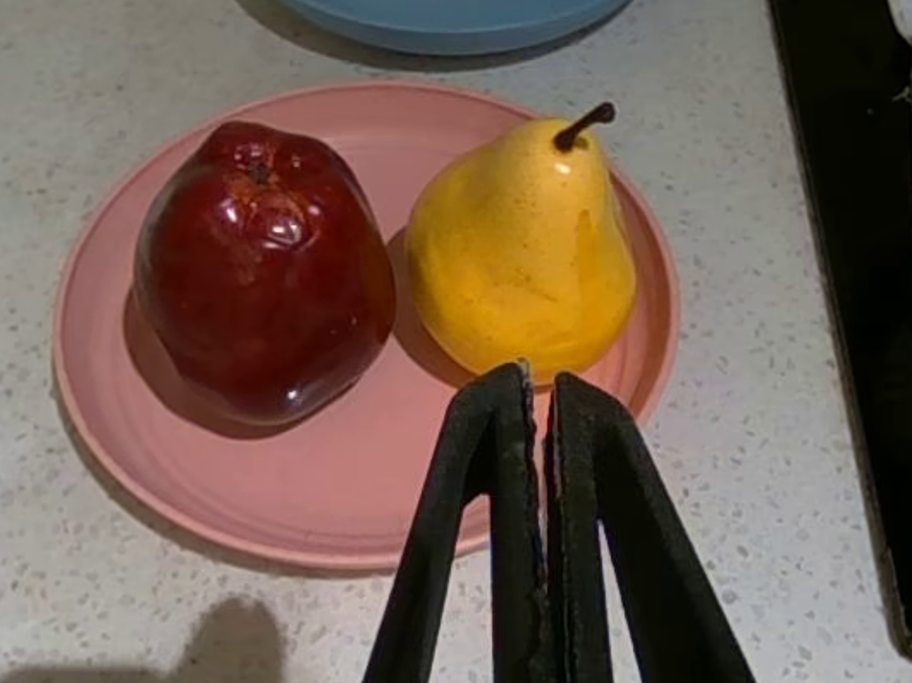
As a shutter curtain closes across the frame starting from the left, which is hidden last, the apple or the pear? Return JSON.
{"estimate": "the pear"}
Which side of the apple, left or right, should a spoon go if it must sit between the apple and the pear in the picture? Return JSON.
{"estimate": "right"}
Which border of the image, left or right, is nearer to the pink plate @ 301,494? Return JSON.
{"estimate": "left"}
